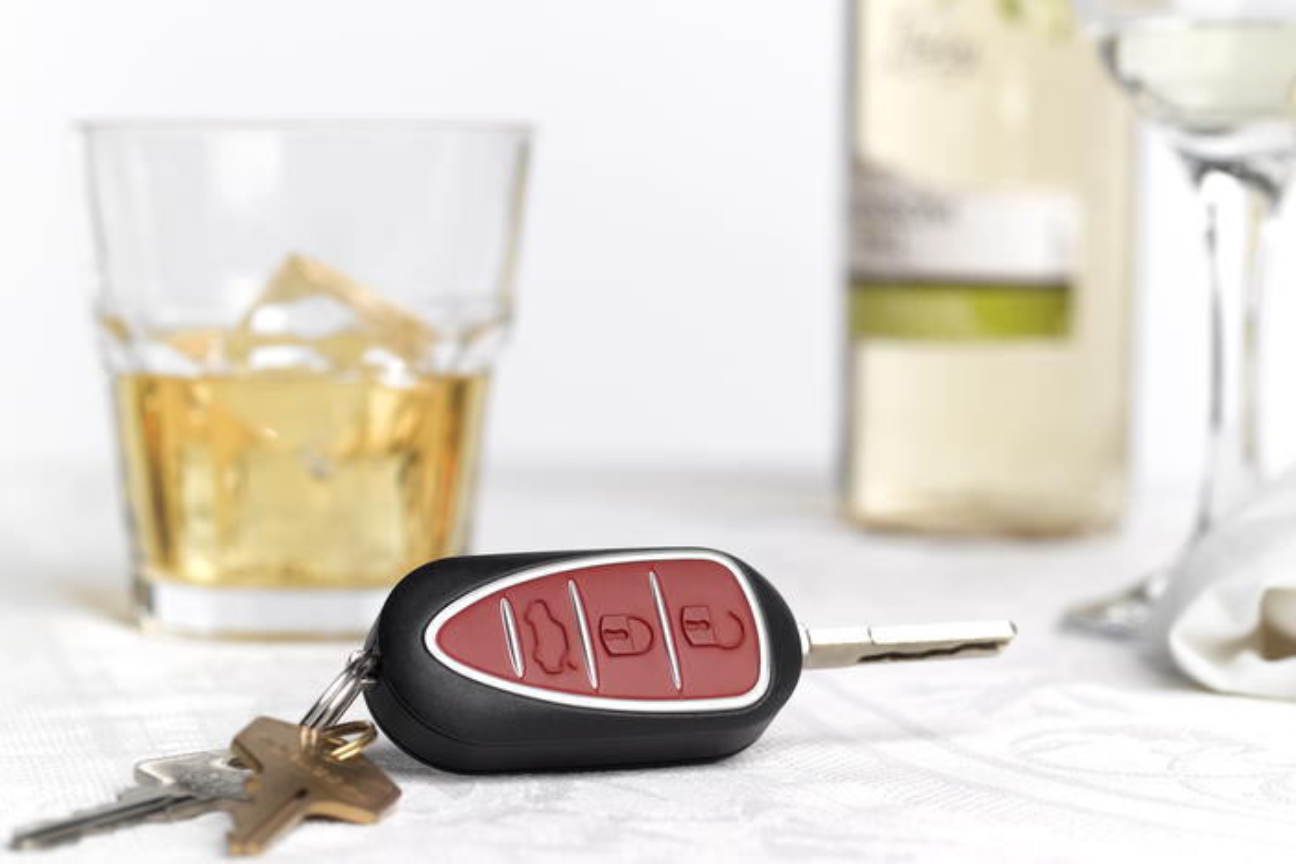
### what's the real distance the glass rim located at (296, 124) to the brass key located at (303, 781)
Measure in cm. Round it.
16 cm

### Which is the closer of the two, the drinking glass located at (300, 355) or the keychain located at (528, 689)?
The keychain

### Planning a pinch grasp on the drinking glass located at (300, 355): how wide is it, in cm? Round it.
10 cm

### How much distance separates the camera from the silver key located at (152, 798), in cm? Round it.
43 cm

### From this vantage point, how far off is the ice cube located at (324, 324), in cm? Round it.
55 cm

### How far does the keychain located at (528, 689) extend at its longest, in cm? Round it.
16 cm

